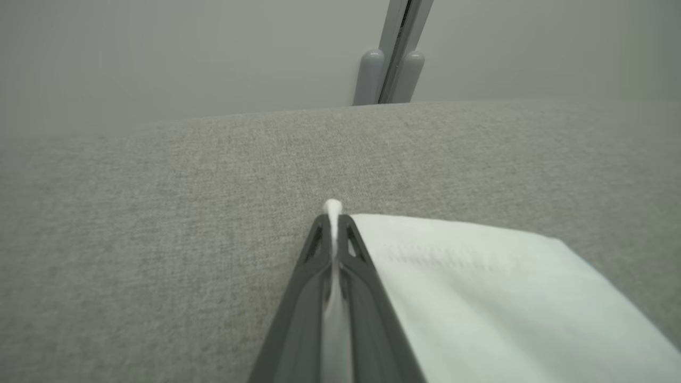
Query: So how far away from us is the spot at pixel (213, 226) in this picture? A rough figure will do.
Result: about 10 cm
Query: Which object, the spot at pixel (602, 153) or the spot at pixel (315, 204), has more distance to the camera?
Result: the spot at pixel (602, 153)
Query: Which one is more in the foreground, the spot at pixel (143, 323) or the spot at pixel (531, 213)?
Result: the spot at pixel (143, 323)
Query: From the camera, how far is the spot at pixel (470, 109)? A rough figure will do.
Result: about 18 cm
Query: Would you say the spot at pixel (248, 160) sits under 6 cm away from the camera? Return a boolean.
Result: false
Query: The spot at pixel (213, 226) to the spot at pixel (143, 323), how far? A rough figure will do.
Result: about 4 cm
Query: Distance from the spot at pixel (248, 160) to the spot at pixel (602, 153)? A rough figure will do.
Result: about 22 cm
